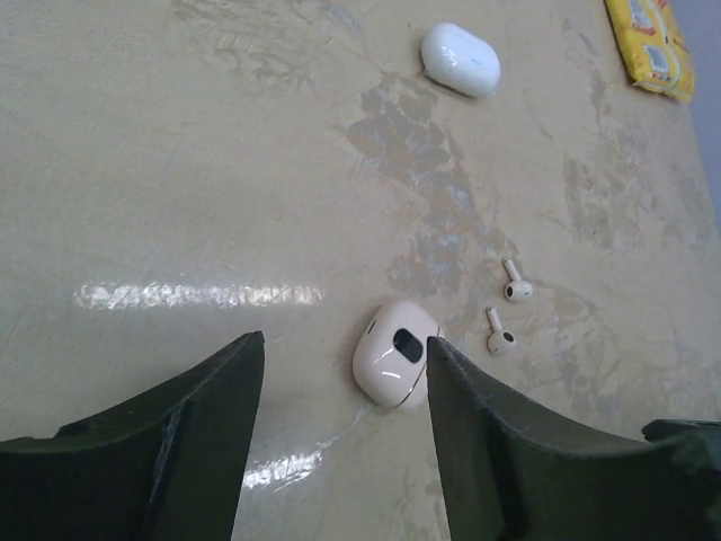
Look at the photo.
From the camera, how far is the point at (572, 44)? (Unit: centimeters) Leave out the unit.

44.6

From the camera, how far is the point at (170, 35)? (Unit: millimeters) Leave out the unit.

198

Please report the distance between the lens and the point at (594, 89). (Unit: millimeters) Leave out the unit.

455

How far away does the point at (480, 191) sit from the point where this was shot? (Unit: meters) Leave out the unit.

0.308

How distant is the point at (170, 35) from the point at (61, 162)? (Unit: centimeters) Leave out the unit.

7.9

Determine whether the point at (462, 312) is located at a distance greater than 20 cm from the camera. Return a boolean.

true

